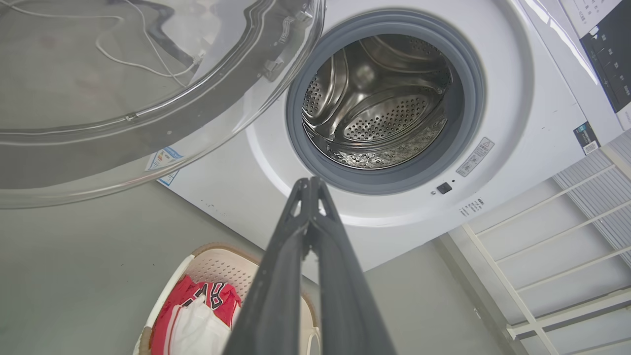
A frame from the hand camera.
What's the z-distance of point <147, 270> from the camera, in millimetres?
About 477 mm.
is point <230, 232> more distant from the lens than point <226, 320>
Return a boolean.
True
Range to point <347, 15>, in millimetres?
About 364 mm.
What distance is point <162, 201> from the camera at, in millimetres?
About 585 mm.
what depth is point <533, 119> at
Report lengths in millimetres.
About 388 mm.
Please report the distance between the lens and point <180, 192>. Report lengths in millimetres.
About 586 mm.
